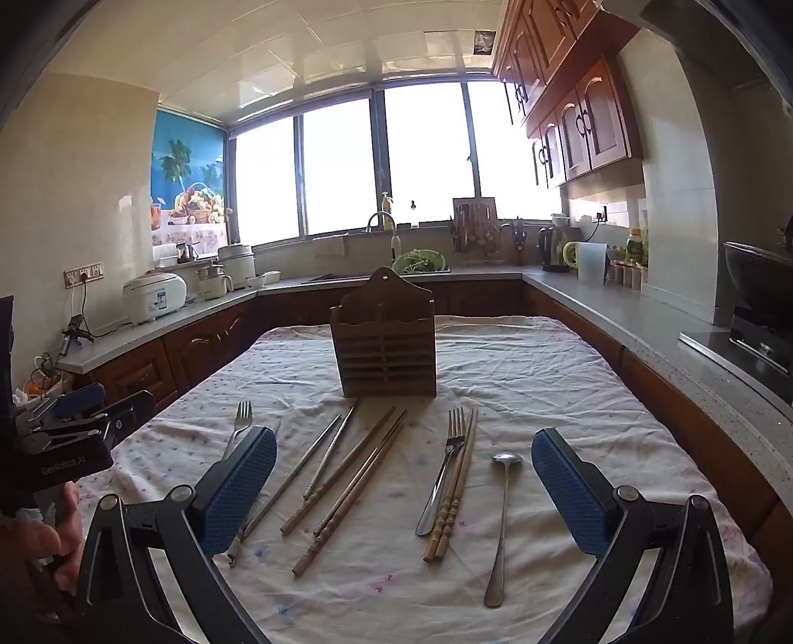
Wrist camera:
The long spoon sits 21.8 cm from the camera.
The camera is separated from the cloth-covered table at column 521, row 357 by 54.7 cm.
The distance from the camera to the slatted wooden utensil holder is 43.6 cm.
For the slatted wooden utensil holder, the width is 14.6 cm.
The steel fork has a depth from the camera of 38.7 cm.
